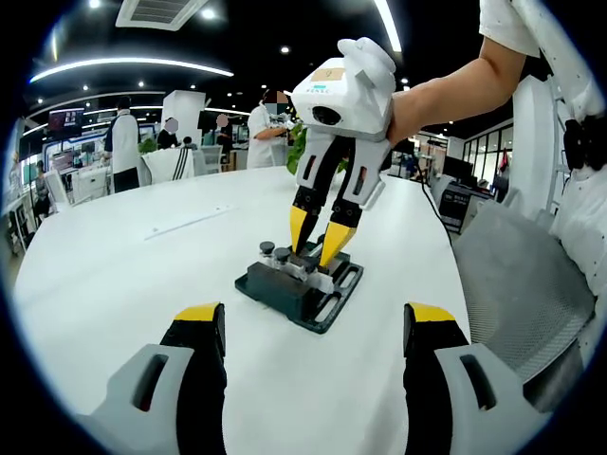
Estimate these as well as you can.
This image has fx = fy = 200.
Pixel (356, 170) and pixel (250, 295) differ in depth, and the closer of them is pixel (356, 170).
From the camera's viewpoint, the closer of pixel (462, 154) and pixel (314, 313) is pixel (314, 313).
From the viewpoint of this photo, pixel (373, 61) is 101 mm away.
Subtracting the depth of pixel (451, 310) from that of pixel (238, 118) gives 4783 mm.
